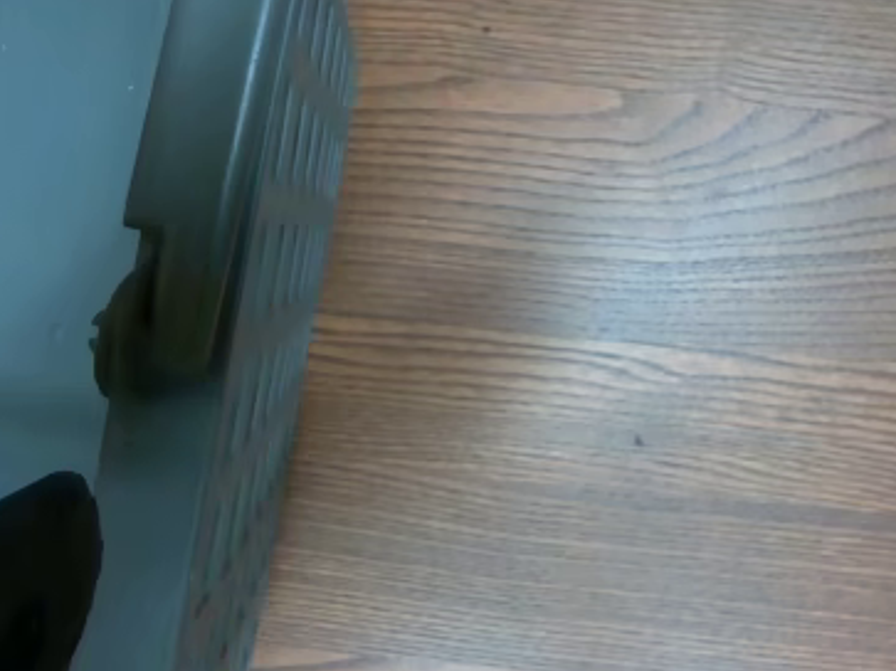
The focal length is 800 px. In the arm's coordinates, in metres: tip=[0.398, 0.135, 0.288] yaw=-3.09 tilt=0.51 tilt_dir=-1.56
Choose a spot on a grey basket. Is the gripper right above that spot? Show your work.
Grey basket: at (30, 3)
Where the gripper would land: (496, 336)
Gap right in the picture ~ -0.228 m
Gap up in the picture ~ 0.161 m
Picture right, in the arm's axes = (cos(yaw), sin(yaw)) = (cos(-3.09), sin(-3.09)) = (-0.999, -0.052)
Picture up, in the arm's axes = (-sin(yaw), cos(yaw)) = (0.052, -0.999)
Move = gap right * picture right + gap up * picture up = -0.228 * (-0.999, -0.052) + 0.161 * (0.052, -0.999) = (0.236, -0.149) m
Goal = tip + move = (0.398, 0.135) + (0.236, -0.149) = (0.634, -0.014) m
Distance to move = sqrt(0.236**2 + (-0.149)**2) = 0.279 m
Lined up (within 0.02 m)? 0.279 >= 0.02, so no
